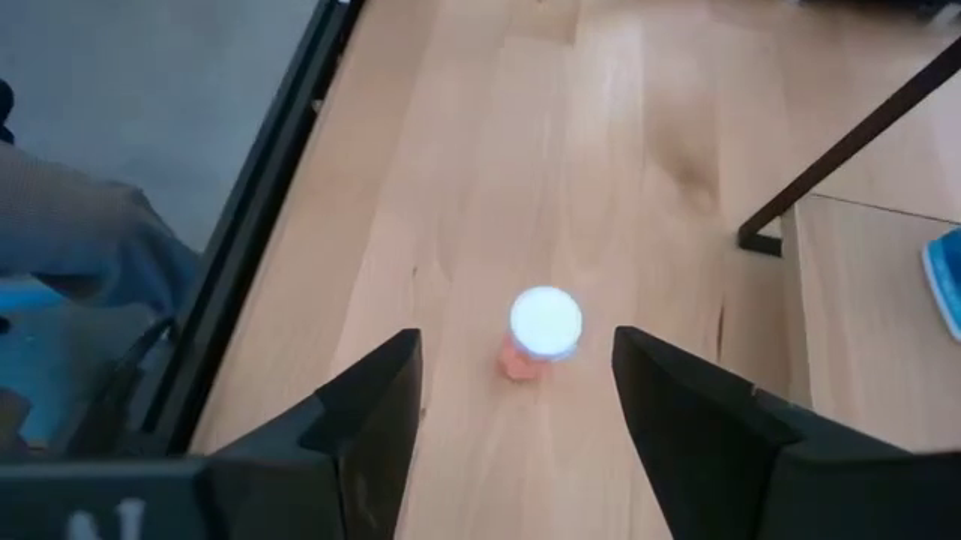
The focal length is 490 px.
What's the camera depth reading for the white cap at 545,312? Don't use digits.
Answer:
one hundred seventy-eight millimetres
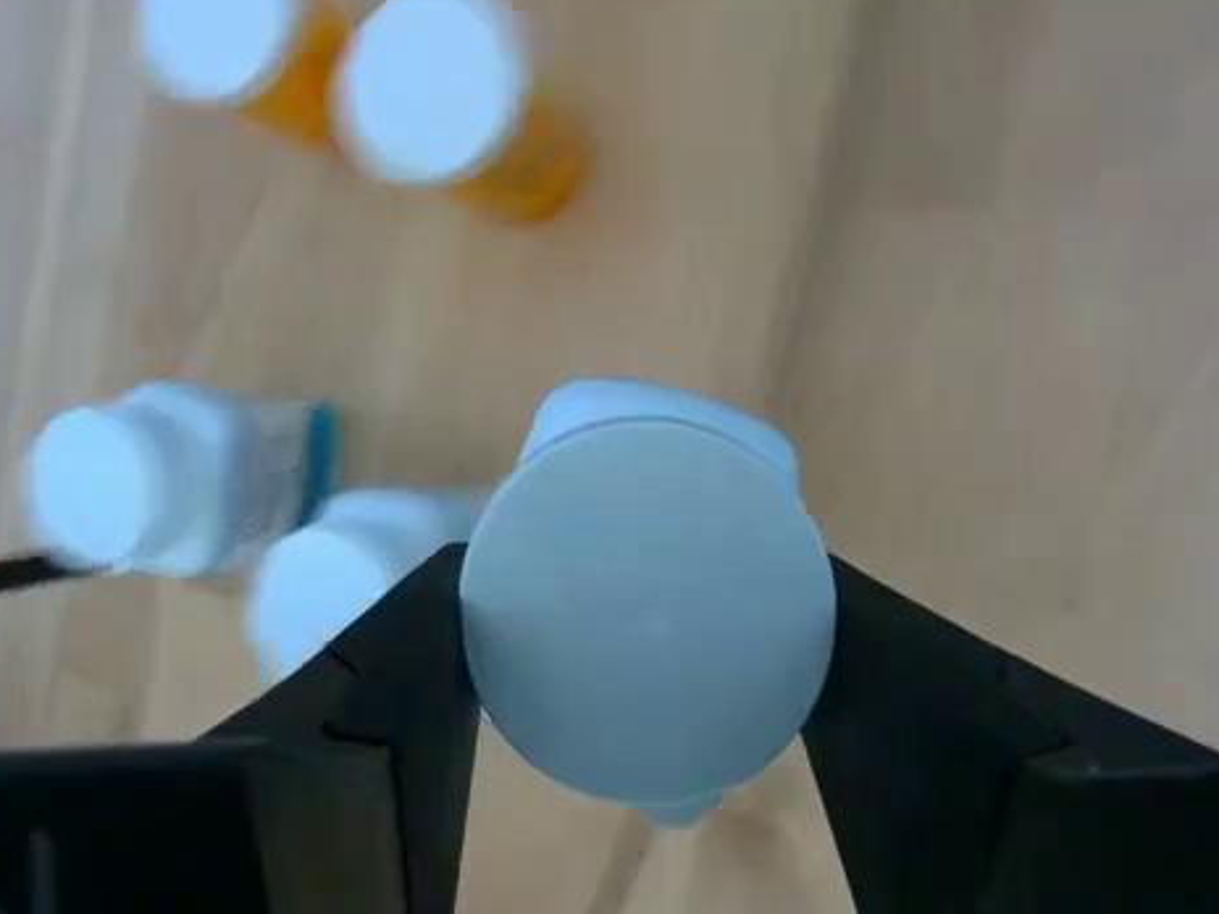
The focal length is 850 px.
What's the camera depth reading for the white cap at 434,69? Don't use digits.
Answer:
one hundred ninety-three millimetres
